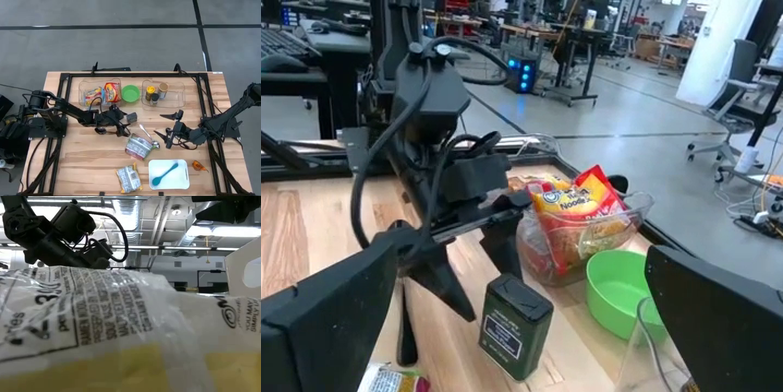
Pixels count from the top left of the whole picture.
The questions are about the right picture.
(1) Is the bowl at column 621, row 294 sitting left or right of the fingertips?
Solution: Right
(2) How far away from the fingertips is the tin at column 514, row 326? Roughly is fine.
Solution: Around 0.22 m
(3) How far is the bowl at column 621, row 294 beyond where the jaws currently end, along the gripper axis? Roughly is fine.
Solution: Around 0.28 m
